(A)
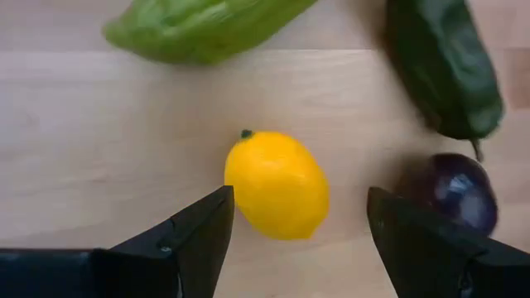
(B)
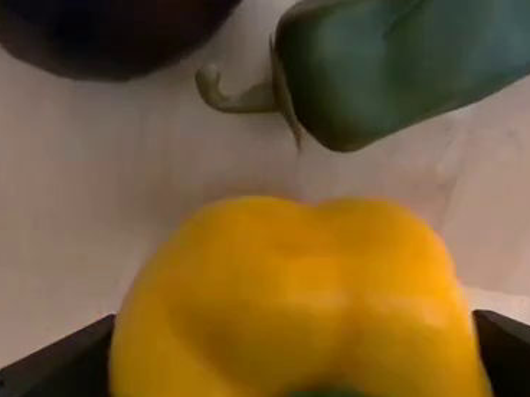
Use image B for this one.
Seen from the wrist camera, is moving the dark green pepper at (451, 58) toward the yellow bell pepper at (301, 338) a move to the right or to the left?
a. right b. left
b. left
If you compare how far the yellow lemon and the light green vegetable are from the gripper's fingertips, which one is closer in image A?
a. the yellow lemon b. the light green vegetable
a. the yellow lemon
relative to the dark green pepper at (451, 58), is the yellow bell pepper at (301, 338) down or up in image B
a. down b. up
a. down
